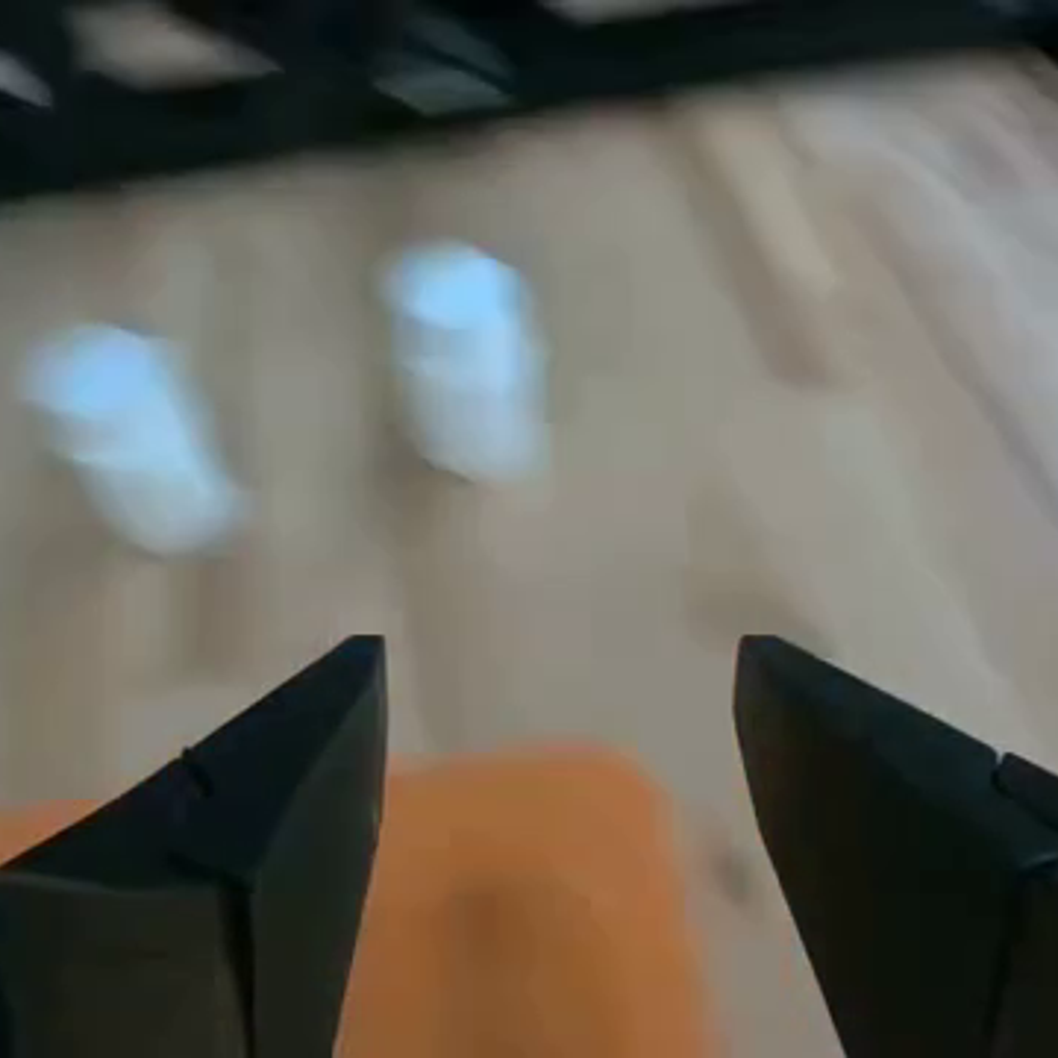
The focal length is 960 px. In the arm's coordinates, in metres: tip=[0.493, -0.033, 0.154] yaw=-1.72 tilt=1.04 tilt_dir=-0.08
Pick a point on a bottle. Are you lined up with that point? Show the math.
Bottle: at (121, 407)
Going straight down, the gripper lands at: (613, 1014)
Error right in the image ≈ -0.131 m
Error up in the image ≈ 0.152 m
Image right, in the arm's axes = (cos(yaw), sin(yaw)) = (cos(-1.72), sin(-1.72)) = (-0.149, -0.989)
Image up, in the arm's axes = (-sin(yaw), cos(yaw)) = (0.989, -0.149)
Move = error right × image right + error up × image up = -0.131 × (-0.149, -0.989) + 0.152 × (0.989, -0.149) = (0.170, 0.107) m
Target = tip + move = (0.493, -0.033) + (0.170, 0.107) = (0.663, 0.074) m
Distance to move = √(0.170² + 0.107²) = 0.201 m
Lined up (within 0.02 m)? 0.201 ≥ 0.02, so no
